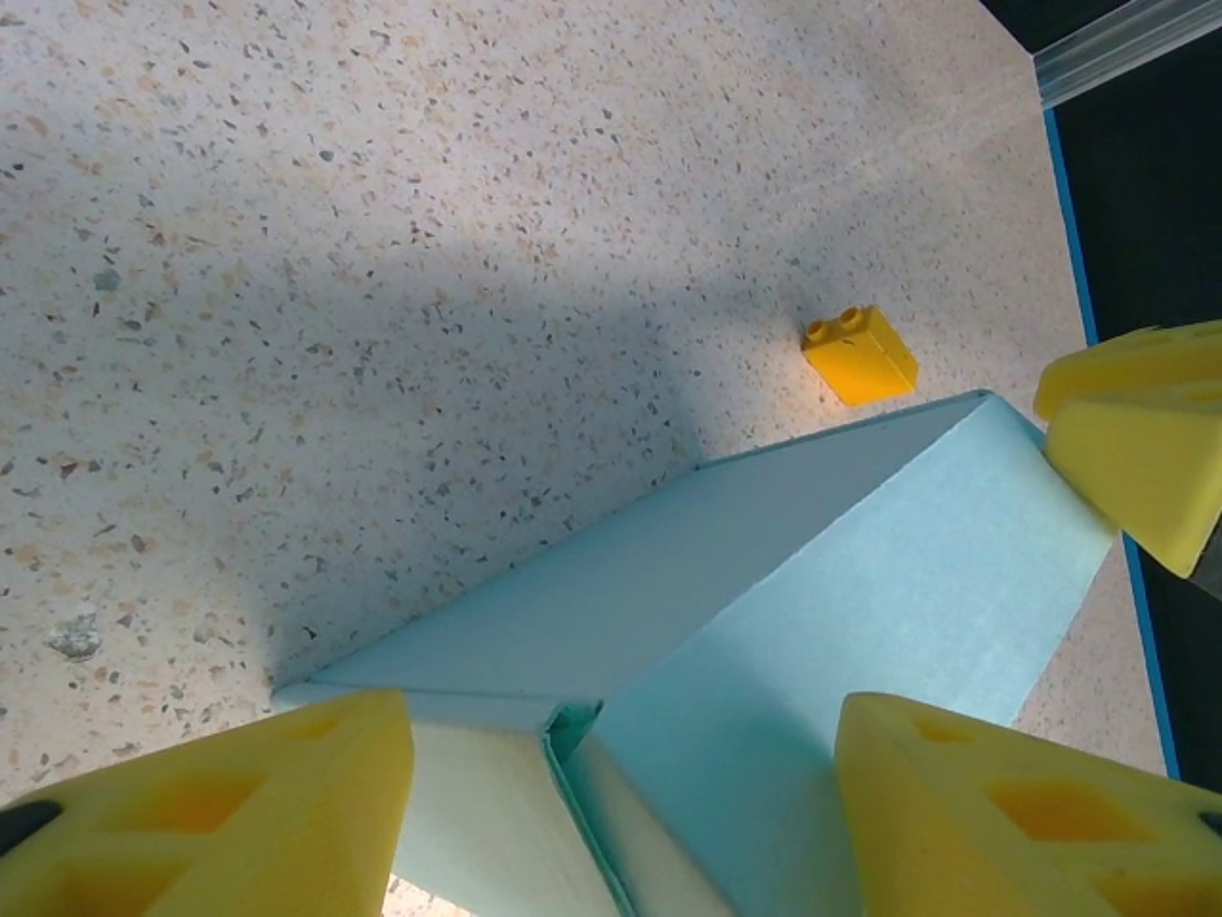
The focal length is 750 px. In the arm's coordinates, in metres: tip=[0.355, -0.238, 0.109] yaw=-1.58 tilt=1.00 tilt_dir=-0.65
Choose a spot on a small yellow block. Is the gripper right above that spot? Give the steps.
Small yellow block: pixel (860, 354)
Where the gripper would land: (621, 730)
Offset right in the image ≈ 0.195 m
Offset up in the image ≈ 0.129 m
Image right, in the arm's axes = (cos(yaw), sin(yaw)) = (cos(-1.58), sin(-1.58)) = (-0.009, -1.000)
Image up, in the arm's axes = (-sin(yaw), cos(yaw)) = (1.000, -0.009)
Move = offset right × image right + offset up × image up = 0.195 × (-0.009, -1.000) + 0.129 × (1.000, -0.009) = (0.127, -0.196) m
Target = tip + move = (0.355, -0.238) + (0.127, -0.196) = (0.482, -0.434) m
Length of the move = √(0.127² + (-0.196)²) = 0.234 m
Lined up (within 0.02 m)? 0.234 ≥ 0.02, so no
